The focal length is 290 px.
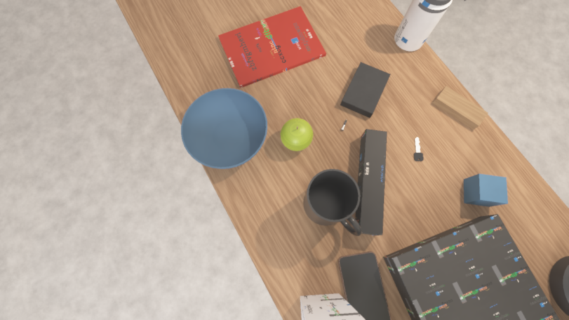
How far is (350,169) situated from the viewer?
580mm

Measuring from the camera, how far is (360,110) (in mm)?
598

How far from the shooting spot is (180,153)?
4.528 ft

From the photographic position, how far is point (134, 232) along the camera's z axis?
128.0 centimetres

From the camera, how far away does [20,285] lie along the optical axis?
4.015ft

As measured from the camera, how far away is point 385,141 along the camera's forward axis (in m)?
0.550

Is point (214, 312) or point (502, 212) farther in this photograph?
point (214, 312)

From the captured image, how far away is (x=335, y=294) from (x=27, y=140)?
1660 mm

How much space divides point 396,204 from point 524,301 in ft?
0.789

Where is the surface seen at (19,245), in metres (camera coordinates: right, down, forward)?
(-1.175, 0.378, 1.269)

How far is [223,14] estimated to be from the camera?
0.689 m

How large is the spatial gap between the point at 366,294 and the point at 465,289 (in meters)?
0.159

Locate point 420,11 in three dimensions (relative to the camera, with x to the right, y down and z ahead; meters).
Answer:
(0.261, -0.285, 0.550)

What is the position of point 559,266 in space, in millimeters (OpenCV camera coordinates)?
(489, 190, 509)

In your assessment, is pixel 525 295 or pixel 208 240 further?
pixel 208 240

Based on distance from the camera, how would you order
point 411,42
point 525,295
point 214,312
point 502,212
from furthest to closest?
point 214,312 > point 411,42 > point 502,212 > point 525,295

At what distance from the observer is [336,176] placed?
0.499 m

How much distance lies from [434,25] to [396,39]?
8.5cm

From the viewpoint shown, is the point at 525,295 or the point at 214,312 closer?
the point at 525,295

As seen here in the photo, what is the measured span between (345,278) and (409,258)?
0.116 m

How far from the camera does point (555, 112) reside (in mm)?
1419

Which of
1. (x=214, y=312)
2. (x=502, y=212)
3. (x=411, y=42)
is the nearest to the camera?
(x=502, y=212)

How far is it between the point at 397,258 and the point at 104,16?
75.13 inches
